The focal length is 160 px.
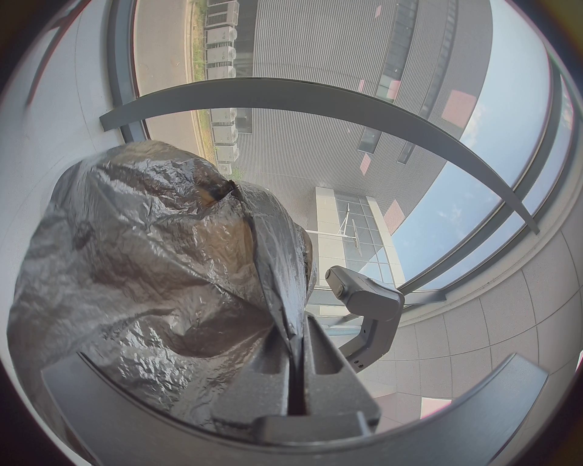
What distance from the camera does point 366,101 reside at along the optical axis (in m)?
0.253

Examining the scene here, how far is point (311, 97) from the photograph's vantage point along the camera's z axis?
264 millimetres

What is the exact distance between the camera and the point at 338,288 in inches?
8.21

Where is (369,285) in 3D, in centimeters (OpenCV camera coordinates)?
(11.0, 7.4, 20.2)

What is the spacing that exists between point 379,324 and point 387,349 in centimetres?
8.0

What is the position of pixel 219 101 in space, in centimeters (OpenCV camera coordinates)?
(-16.3, -29.9, 27.2)

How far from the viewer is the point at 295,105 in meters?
0.281

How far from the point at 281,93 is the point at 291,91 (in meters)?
0.023

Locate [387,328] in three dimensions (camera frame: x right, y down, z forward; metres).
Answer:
(0.164, 0.163, 0.217)

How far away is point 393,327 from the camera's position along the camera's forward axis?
0.711ft

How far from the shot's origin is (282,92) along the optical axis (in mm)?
259

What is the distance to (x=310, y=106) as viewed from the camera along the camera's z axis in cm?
27.9

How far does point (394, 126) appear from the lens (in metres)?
0.279

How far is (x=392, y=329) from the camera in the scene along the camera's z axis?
8.56 inches
